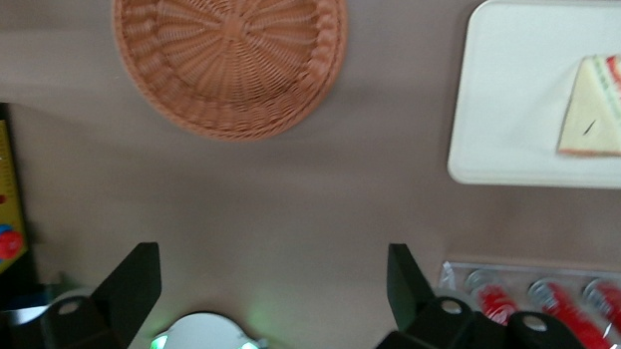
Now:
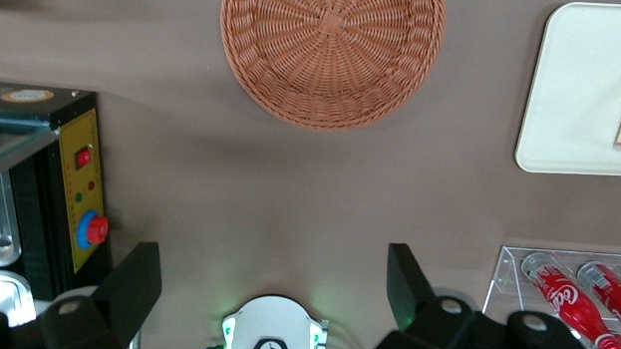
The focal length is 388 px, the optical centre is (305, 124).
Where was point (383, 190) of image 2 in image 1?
[310, 203]
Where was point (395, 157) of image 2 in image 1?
[319, 167]
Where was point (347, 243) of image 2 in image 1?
[277, 258]
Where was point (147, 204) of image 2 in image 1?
[69, 218]
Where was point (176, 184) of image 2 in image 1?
[97, 197]
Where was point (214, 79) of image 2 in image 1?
[124, 88]
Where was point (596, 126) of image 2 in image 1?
[535, 131]
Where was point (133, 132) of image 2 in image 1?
[47, 143]
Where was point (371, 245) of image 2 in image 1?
[303, 261]
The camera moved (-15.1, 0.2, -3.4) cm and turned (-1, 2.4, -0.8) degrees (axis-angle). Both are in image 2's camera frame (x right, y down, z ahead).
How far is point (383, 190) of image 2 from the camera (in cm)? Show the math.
In image 1: (310, 203)
Lens distortion: small
With the camera's turn undone = (310, 203) rotated by (1, -2.4, 0.8) degrees = (293, 196)
Disparity in x = 293 - 383 = -90 px
Pixels from centre = 293 - 305 = -12 px
Depth = (focal length · move right - pixels from centre · move ahead) / disparity = (388 · (-15.1) - (-12) · (-3.4)) / (-90) = (-5858.8 - 40.8) / (-90) = -5899.6 / (-90) = 65.6 cm
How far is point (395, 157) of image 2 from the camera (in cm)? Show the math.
In image 1: (319, 167)
Lens distortion: small
With the camera's turn undone = (319, 167) rotated by (1, -2.4, 0.8) degrees = (302, 160)
Disparity in x = 302 - 395 = -93 px
Pixels from centre = 302 - 305 = -3 px
Depth = (focal length · move right - pixels from centre · move ahead) / disparity = (388 · (-15.1) - (-3) · (-3.4)) / (-93) = (-5858.8 - 10.2) / (-93) = -5869 / (-93) = 63.1 cm
